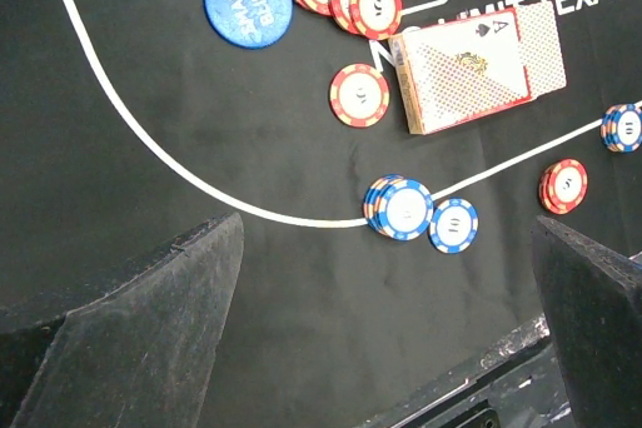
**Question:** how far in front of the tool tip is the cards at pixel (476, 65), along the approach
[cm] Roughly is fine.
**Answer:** approximately 18 cm

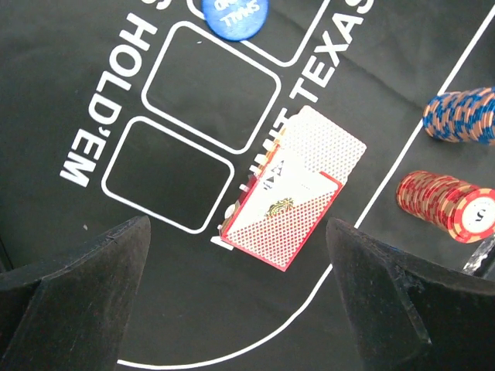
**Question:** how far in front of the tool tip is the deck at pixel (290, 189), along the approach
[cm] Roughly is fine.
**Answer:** approximately 7 cm

